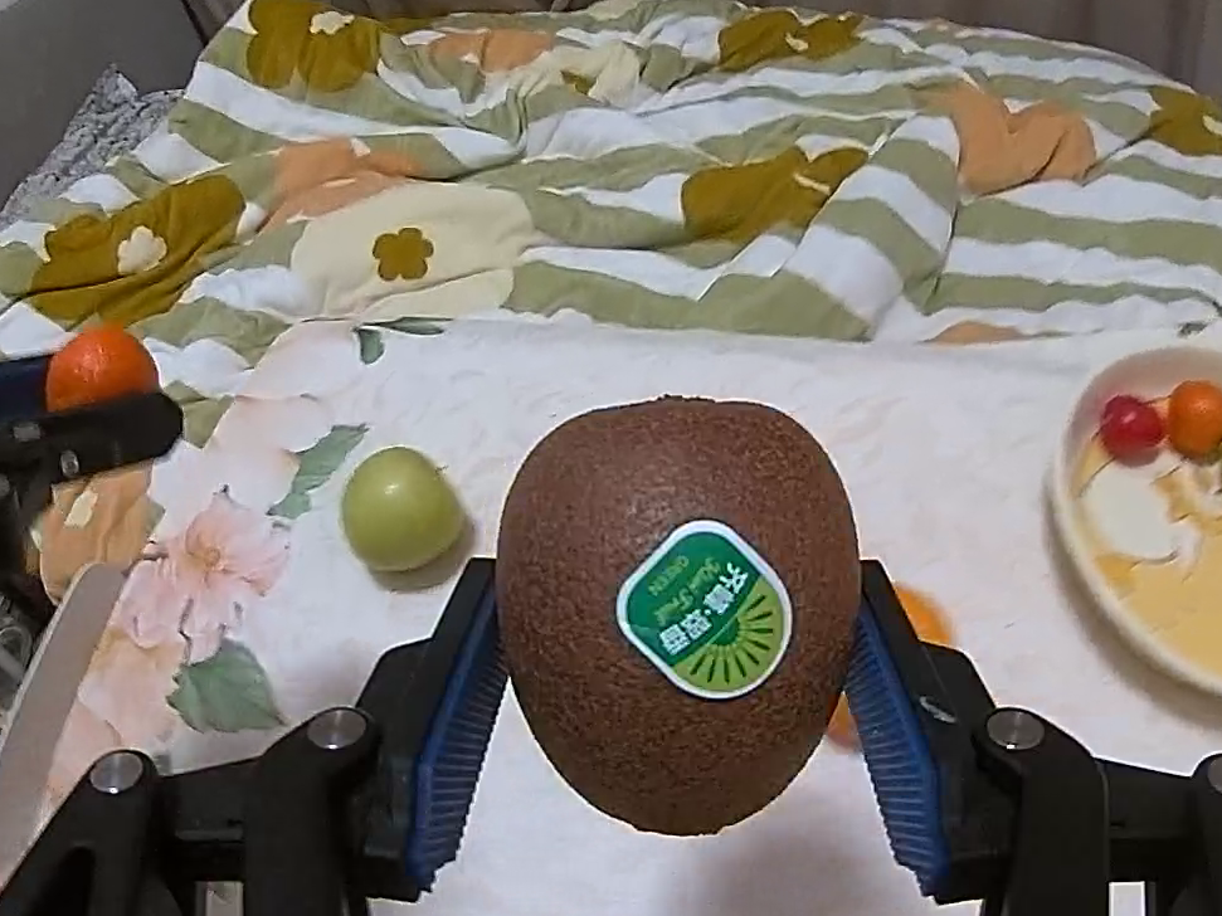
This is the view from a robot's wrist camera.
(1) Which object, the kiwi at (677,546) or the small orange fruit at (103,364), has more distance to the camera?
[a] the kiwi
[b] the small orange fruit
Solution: b
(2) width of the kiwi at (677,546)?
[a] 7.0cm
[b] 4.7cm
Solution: b
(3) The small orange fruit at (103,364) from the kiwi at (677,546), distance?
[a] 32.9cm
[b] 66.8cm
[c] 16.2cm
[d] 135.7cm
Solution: c
